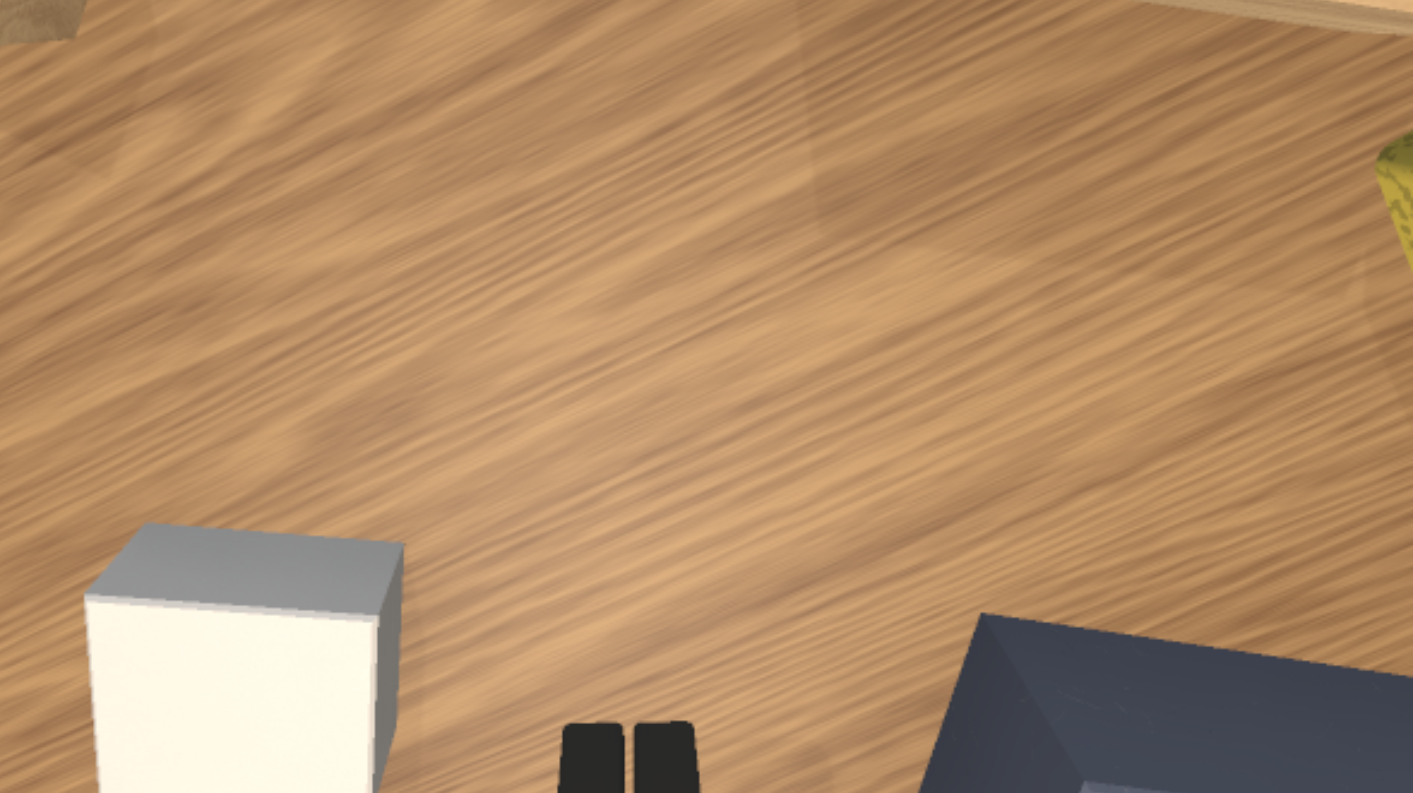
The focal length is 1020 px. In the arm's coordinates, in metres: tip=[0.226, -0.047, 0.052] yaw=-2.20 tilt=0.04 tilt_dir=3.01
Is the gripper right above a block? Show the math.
Block: at (246, 669)
Spot straight below the gripper: (620, 518)
Gap right in the image ≈ -0.058 m
Gap up in the image ≈ -0.012 m
Image right, in the arm's axes = (cos(yaw), sin(yaw)) = (cos(-2.20), sin(-2.20)) = (-0.589, -0.808)
Image up, in the arm's axes = (-sin(yaw), cos(yaw)) = (0.808, -0.589)
Move = gap right * image right + gap up * image up = -0.058 * (-0.589, -0.808) + (-0.012) * (0.808, -0.589) = (0.024, 0.054) m
Target = tip + move = (0.226, -0.047) + (0.024, 0.054) = (0.250, 0.007) m
Distance to move = sqrt(0.024^2 + 0.054^2) = 0.059 m
Lined up (within 0.02 m)? 0.059 >= 0.02, so no
